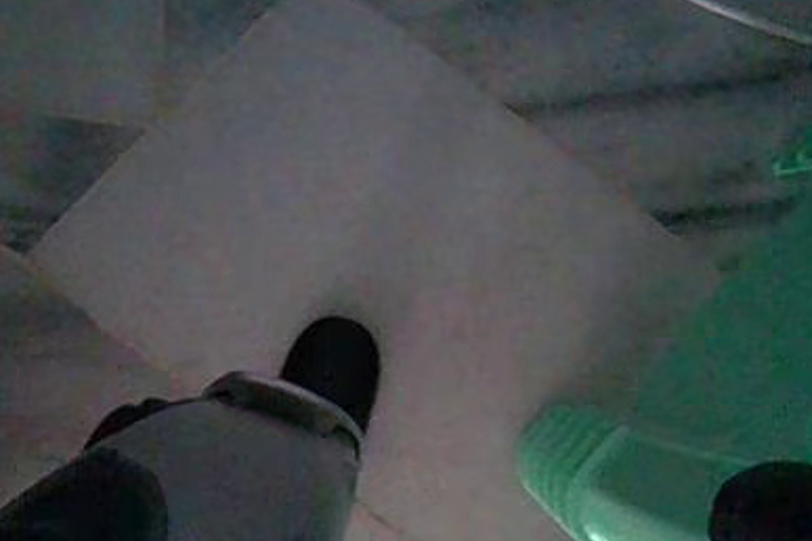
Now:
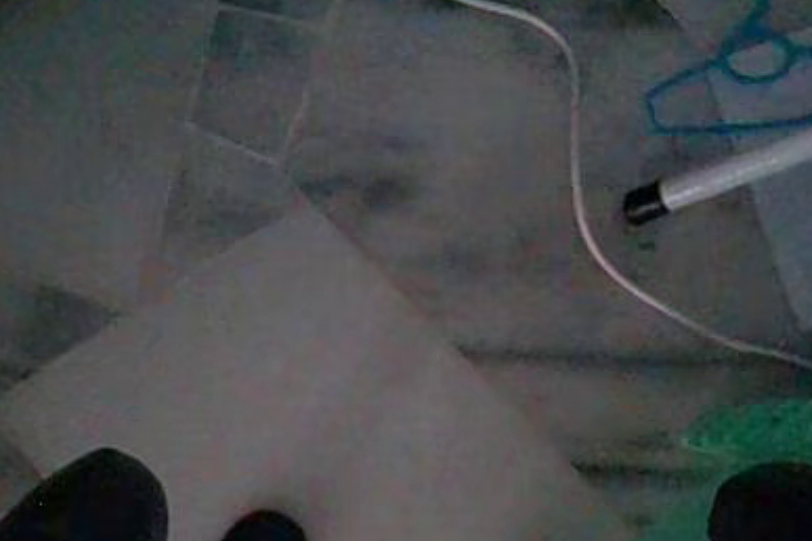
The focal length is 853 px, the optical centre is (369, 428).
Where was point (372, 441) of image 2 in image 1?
[429, 226]
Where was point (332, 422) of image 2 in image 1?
[383, 213]
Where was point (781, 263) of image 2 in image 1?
out of view
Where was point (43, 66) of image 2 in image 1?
out of view
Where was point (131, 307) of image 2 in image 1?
[148, 124]
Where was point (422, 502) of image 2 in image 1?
[493, 283]
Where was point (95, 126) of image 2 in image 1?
out of view
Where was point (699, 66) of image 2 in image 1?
out of view
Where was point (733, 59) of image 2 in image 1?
out of view
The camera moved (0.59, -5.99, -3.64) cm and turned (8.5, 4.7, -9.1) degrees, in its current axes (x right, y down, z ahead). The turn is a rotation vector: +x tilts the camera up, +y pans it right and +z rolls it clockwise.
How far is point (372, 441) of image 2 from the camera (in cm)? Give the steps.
In image 1: (429, 226)
Lens distortion: small
Corrected for the turn = (429, 226) rotated by (-8.5, -4.7, 9.1) degrees = (379, 362)
Parallax in y = 362 - 441 = -79 px
Pixels from centre = 362 - 428 = -66 px
Depth = (focal length × move down - pixels from centre × move ahead) / parallax = (853 × (-5.99) - (-66) × (-3.64)) / (-79) = (-5109.47 - 240.24) / (-79) = -5349.71 / (-79) = 67.7 cm
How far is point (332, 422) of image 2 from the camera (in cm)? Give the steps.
In image 1: (383, 213)
Lens distortion: small
Corrected for the turn = (383, 213) rotated by (-8.5, -4.7, 9.1) degrees = (337, 342)
Parallax in y = 342 - 422 = -80 px
Pixels from centre = 342 - 428 = -86 px
Depth = (focal length × move down - pixels from centre × move ahead) / parallax = (853 × (-5.99) - (-86) × (-3.64)) / (-80) = (-5109.47 - 313.04) / (-80) = -5422.51 / (-80) = 67.8 cm
